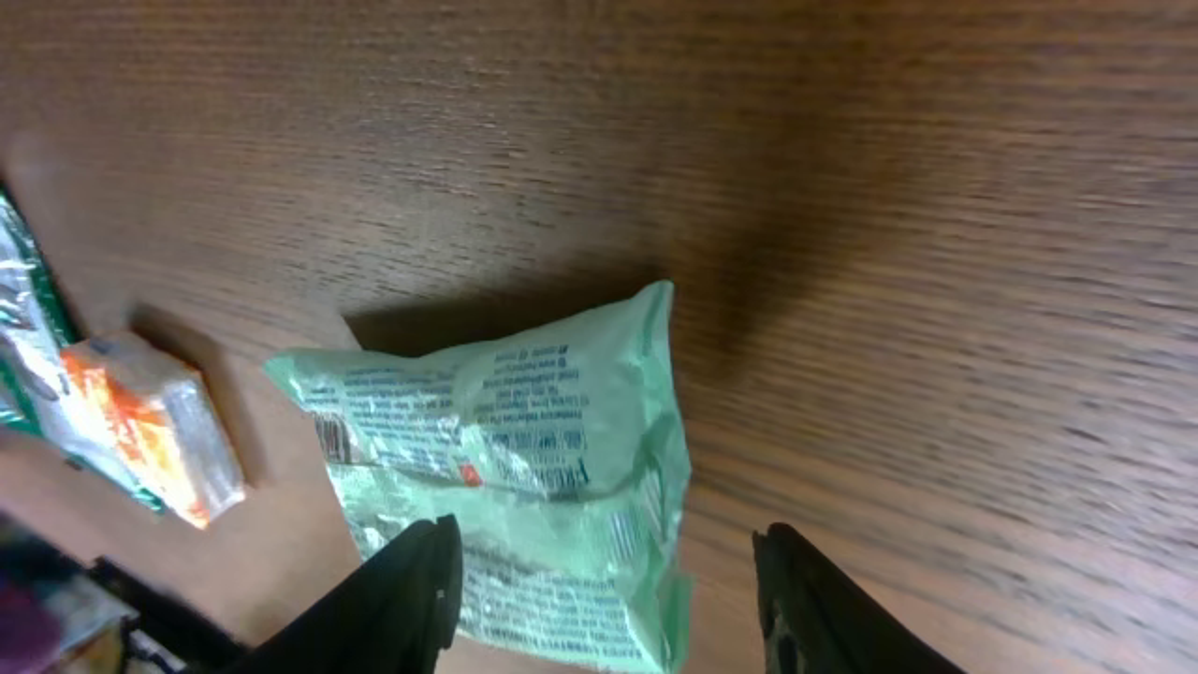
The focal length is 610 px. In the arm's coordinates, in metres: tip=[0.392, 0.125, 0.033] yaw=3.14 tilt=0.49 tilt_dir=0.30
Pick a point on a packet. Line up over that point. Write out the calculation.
Packet: pixel (510, 433)
Where the gripper would land: (609, 530)
Error right in the picture ≈ -0.021 m
Error up in the picture ≈ 0.010 m
Picture right, in the arm's axes = (cos(yaw), sin(yaw)) = (cos(3.14), sin(3.14)) = (-1.000, 0.002)
Picture up, in the arm's axes = (-sin(yaw), cos(yaw)) = (-0.002, -1.000)
Move = error right × picture right + error up × picture up = -0.021 × (-1.000, 0.002) + 0.010 × (-0.002, -1.000) = (0.021, -0.010) m
Goal = tip + move = (0.392, 0.125) + (0.021, -0.010) = (0.413, 0.115) m
Distance to move = √(0.021² + (-0.010)²) = 0.023 m
Lined up before the move (within 0.02 m)? 0.023 ≥ 0.02, so no
